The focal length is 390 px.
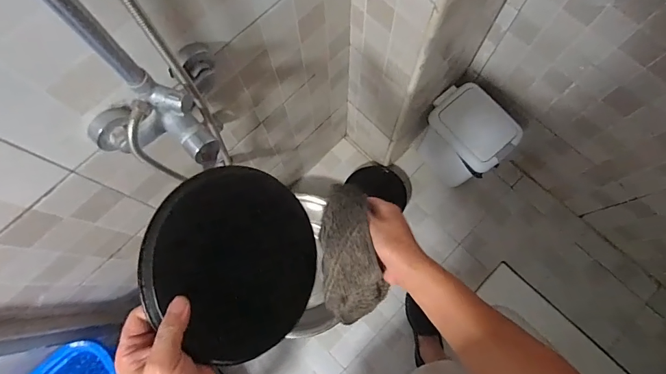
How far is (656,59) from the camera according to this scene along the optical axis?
81.7 cm

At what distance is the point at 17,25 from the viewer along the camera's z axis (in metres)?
0.39

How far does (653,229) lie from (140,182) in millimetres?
1300

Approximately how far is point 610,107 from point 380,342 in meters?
0.97

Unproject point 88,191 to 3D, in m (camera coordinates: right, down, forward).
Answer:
(-0.403, 0.007, 0.644)

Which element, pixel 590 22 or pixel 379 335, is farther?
pixel 379 335

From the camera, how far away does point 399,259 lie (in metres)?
0.49

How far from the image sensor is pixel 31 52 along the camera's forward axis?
41.7 cm

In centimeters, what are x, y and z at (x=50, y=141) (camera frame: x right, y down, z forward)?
(-37.5, -6.0, 51.9)

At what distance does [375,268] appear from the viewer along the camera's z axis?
493mm

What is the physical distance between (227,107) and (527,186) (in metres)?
1.10

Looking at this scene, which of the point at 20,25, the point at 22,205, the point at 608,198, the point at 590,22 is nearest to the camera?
the point at 20,25

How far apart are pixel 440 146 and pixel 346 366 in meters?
0.83

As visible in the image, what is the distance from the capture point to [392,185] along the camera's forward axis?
146.2 cm

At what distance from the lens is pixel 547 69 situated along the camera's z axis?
1096 mm

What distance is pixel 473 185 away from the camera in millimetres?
1438

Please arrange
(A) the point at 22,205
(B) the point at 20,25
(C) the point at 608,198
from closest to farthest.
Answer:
(B) the point at 20,25 → (A) the point at 22,205 → (C) the point at 608,198

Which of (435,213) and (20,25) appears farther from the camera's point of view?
(435,213)

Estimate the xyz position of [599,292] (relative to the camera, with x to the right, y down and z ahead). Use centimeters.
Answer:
(86.6, 34.1, 126.9)

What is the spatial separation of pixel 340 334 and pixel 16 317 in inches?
34.86

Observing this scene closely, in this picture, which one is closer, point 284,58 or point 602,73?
point 284,58

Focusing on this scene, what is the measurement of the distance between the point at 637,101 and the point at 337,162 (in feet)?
2.96

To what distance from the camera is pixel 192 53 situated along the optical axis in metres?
0.58
